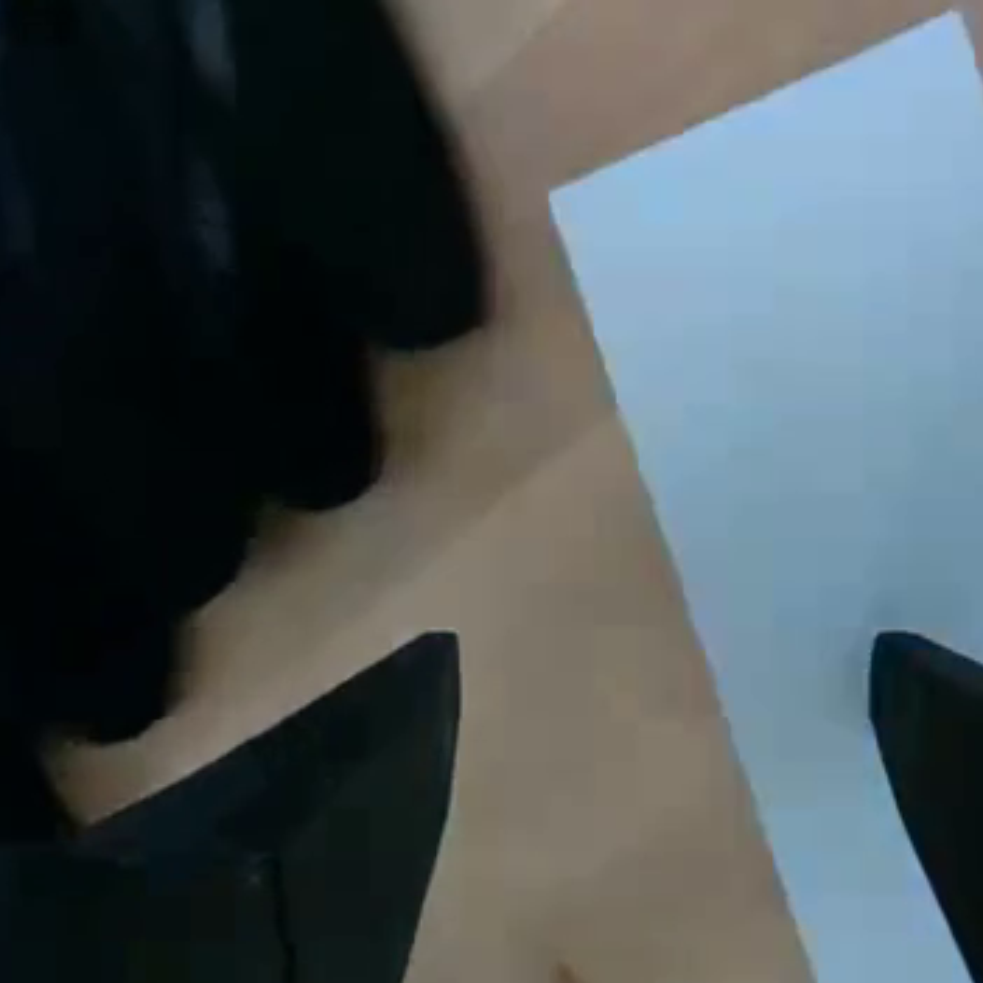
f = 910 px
L/R offset to the flat white strip at [858, 477] = right by 2.6 cm
fingertip plane to the flat white strip at [858, 477] = 0.6 cm
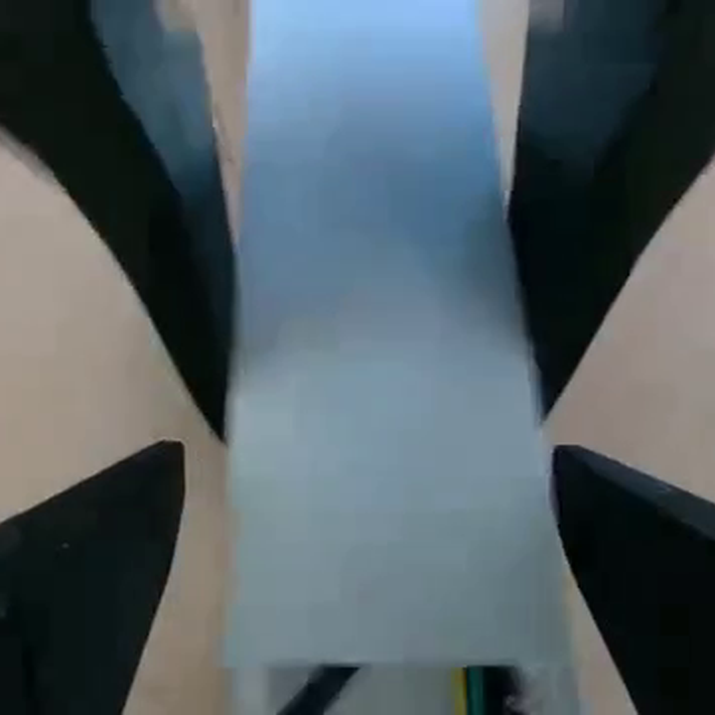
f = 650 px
L/R offset to the cover at [378, 400] = right by 0.1 cm
fingertip plane to the cover at [378, 400] = 0.5 cm
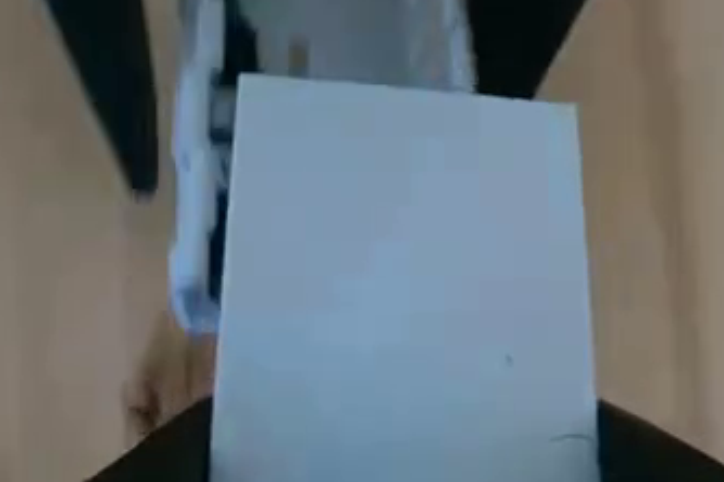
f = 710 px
L/R offset to the flat white cover strip = left by 0.3 cm
